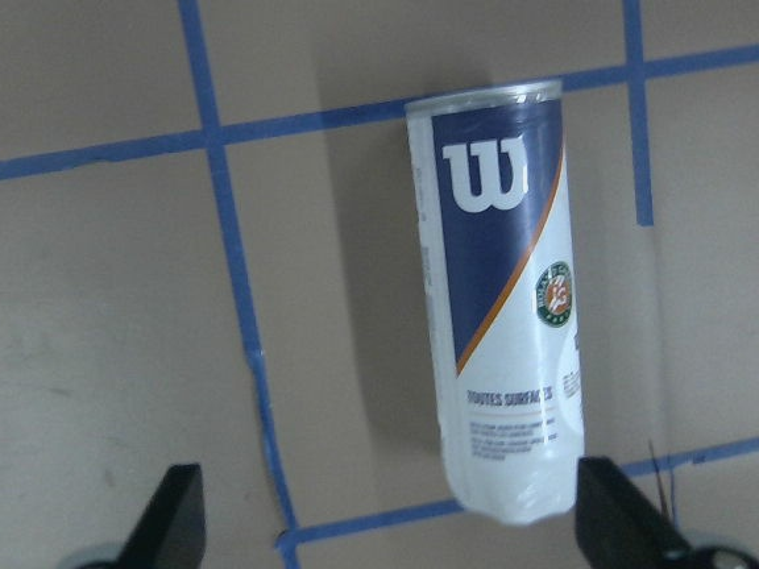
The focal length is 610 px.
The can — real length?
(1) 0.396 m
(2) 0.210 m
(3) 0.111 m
2
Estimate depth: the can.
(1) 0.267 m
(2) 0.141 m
1
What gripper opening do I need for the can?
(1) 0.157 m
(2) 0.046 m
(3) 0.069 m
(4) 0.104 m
3
